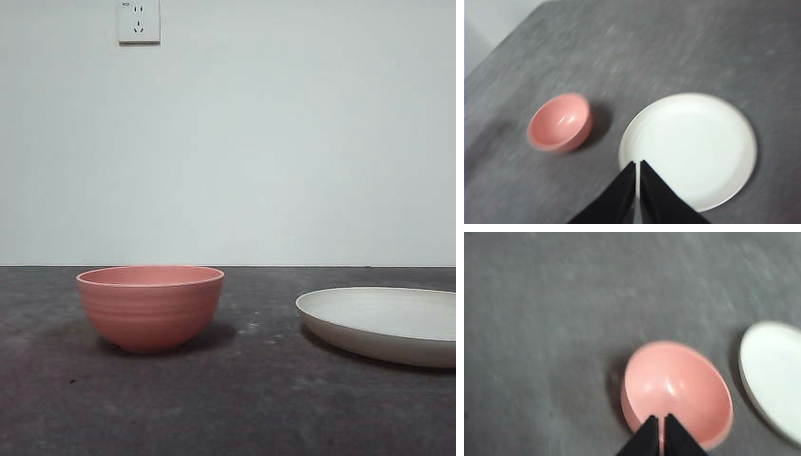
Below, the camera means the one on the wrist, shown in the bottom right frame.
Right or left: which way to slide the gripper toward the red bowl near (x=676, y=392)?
right
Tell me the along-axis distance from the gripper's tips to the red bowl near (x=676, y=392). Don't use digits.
twenty-nine centimetres
